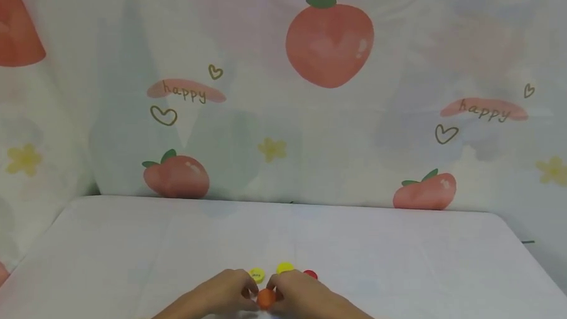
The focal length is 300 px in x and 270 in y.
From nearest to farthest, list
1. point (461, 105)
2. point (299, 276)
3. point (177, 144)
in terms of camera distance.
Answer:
1. point (299, 276)
2. point (461, 105)
3. point (177, 144)

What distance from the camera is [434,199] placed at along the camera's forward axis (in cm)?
73.2

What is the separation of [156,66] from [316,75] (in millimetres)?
303

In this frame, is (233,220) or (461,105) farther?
(233,220)

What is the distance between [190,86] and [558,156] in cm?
74.7

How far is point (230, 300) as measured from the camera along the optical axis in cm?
44.2

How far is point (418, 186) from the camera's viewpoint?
708 millimetres

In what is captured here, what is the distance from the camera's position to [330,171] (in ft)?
2.269

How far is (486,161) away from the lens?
656mm

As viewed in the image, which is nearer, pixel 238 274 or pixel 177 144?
pixel 238 274

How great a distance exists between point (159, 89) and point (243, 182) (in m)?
0.292

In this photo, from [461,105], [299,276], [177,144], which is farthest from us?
[177,144]

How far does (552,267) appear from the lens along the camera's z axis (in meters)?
0.654

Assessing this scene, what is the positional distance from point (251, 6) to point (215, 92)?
186 mm

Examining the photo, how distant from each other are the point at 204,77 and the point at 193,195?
35.0 centimetres

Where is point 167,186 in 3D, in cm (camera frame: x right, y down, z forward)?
(-28.4, 7.3, 75.4)

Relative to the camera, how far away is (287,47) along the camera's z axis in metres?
0.506

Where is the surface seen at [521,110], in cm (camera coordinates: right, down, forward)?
(46.1, -10.5, 57.1)

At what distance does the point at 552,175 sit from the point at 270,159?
58.5 cm

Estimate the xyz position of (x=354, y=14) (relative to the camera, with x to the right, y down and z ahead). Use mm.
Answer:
(115, -260, 481)

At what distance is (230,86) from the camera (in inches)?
22.73

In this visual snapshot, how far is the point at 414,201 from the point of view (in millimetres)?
729
